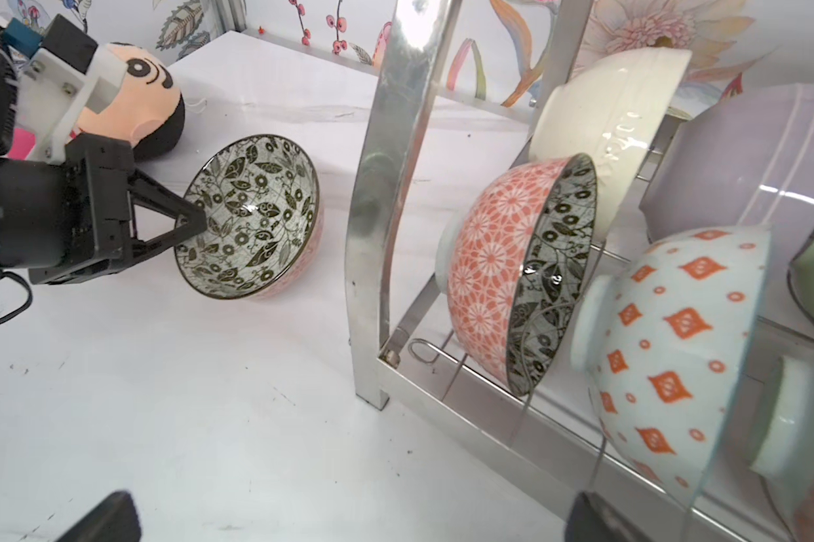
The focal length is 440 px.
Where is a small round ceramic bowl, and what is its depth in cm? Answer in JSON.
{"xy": [257, 188], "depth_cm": 35.7}
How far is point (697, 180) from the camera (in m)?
0.23
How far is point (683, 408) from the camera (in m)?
0.15
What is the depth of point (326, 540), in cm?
23.4
